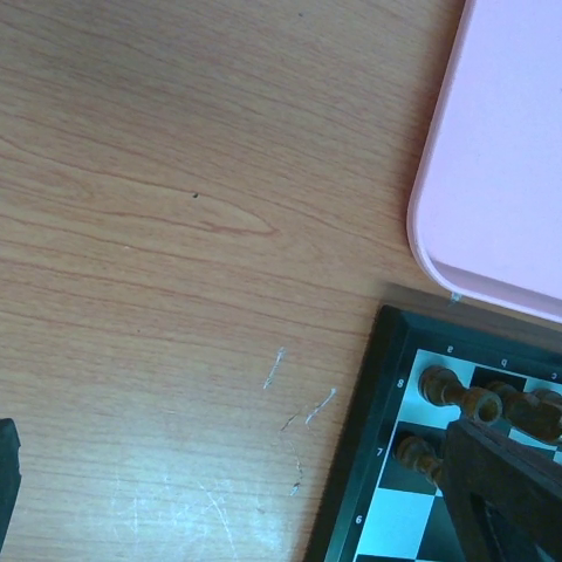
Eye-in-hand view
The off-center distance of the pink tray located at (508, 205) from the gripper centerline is 13 cm to the right.
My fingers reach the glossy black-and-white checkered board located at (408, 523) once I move 8 cm to the right, 12 cm down and 7 cm forward.
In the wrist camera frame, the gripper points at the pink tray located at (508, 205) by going up.
